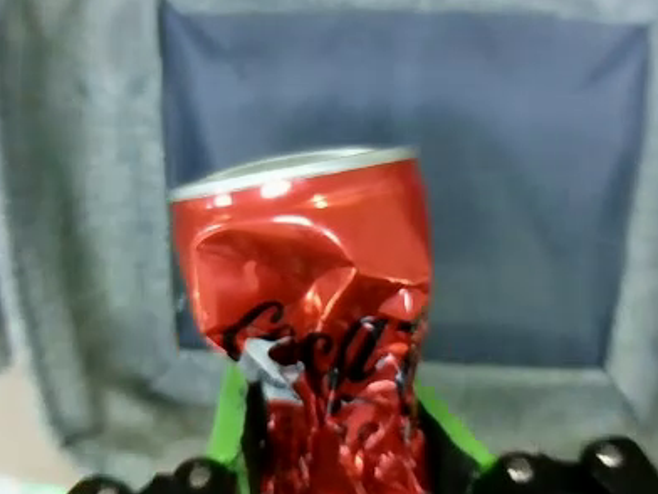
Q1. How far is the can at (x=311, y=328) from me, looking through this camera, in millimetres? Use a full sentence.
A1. From where the picture was taken, the can at (x=311, y=328) is about 118 mm away.

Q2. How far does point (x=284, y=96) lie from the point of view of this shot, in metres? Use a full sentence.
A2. Point (x=284, y=96) lies at roughly 0.248 m from the camera.

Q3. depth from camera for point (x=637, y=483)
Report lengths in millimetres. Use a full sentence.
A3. The depth of point (x=637, y=483) is 94 mm.

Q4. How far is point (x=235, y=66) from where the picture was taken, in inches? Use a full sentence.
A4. The range from the camera to point (x=235, y=66) is 9.7 in.

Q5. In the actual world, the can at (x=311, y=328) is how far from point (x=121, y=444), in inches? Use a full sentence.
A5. The vector from the can at (x=311, y=328) to point (x=121, y=444) has a length of 7.0 in.

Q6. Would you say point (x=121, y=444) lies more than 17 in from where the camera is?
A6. No.

